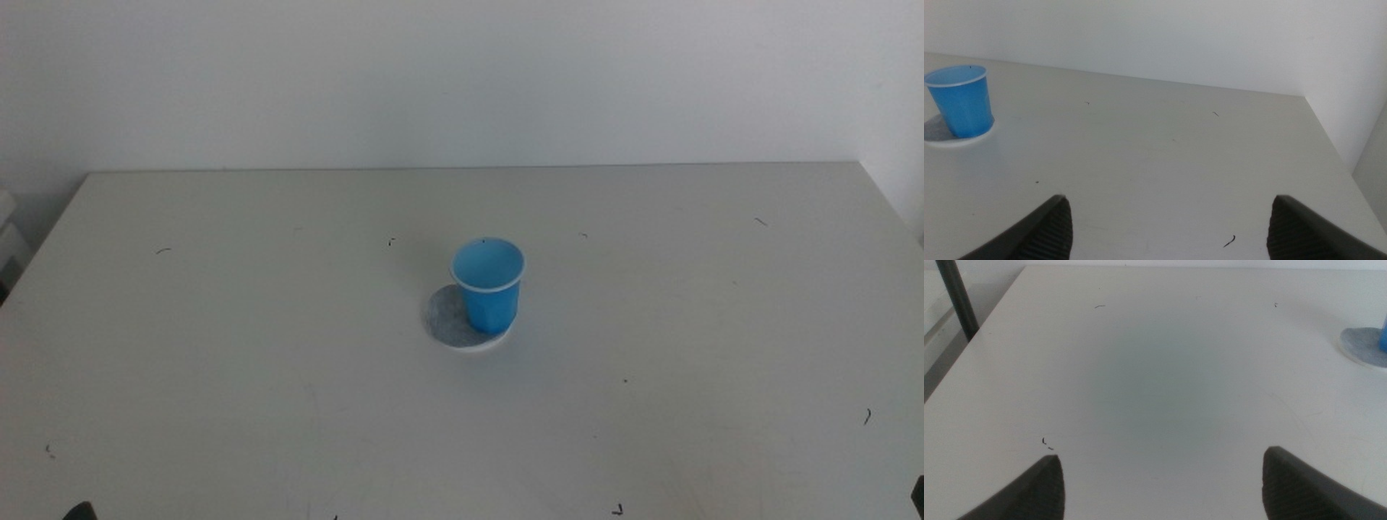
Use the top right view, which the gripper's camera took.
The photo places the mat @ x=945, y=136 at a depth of 42.1 centimetres.
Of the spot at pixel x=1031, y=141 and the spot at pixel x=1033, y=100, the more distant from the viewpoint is the spot at pixel x=1033, y=100.
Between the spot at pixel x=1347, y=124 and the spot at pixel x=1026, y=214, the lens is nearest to the spot at pixel x=1026, y=214.
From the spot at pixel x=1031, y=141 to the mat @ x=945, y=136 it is 10.7 centimetres.
